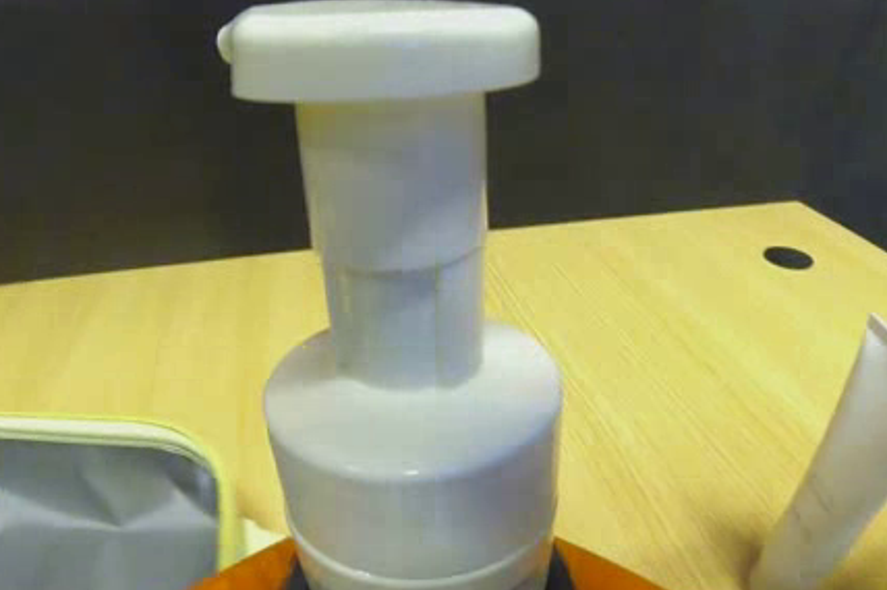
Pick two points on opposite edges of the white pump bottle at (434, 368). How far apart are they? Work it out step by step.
True size ~ 4.3 cm
Opposite edges: (269, 379), (553, 361)
Size in pixels = sqrt((553 - 269)**2 + (379 - 361)**2) = 285 px
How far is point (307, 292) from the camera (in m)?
0.577
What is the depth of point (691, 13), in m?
0.567
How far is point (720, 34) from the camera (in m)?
0.587
